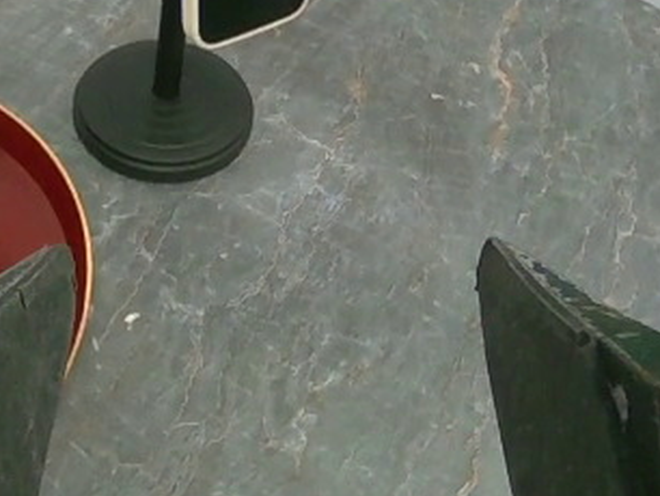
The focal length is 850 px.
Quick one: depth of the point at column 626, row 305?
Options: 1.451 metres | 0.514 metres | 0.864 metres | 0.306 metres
0.514 metres
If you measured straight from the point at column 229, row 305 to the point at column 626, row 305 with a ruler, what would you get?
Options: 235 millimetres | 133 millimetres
235 millimetres
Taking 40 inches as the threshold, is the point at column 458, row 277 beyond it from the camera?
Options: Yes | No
No
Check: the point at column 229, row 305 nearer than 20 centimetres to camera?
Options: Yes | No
No
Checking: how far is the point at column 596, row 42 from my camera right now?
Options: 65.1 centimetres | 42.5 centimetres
65.1 centimetres
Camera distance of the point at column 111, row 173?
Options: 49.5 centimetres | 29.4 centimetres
49.5 centimetres
